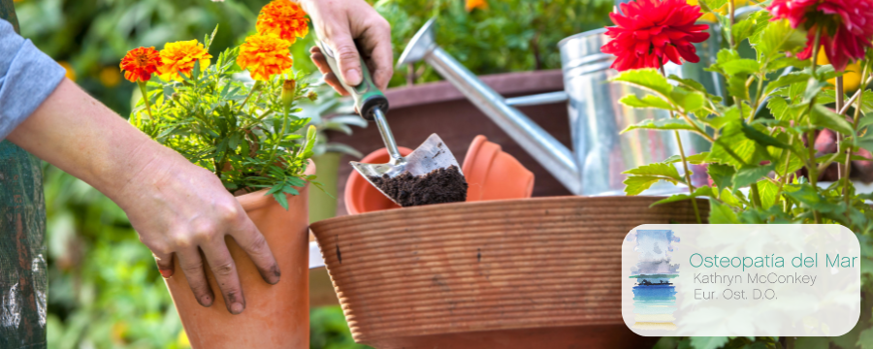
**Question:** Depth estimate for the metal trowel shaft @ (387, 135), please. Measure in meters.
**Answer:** approx. 0.998 m

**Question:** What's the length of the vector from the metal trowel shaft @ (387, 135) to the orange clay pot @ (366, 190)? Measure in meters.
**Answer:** approx. 0.108 m

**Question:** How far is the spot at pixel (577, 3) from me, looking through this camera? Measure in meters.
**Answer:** approx. 1.740 m

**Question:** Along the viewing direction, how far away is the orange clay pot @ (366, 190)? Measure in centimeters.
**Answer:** approx. 108.0 cm

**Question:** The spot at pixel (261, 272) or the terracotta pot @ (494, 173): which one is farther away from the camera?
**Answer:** the terracotta pot @ (494, 173)

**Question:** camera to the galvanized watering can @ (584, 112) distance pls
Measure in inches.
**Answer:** approx. 50.8 in

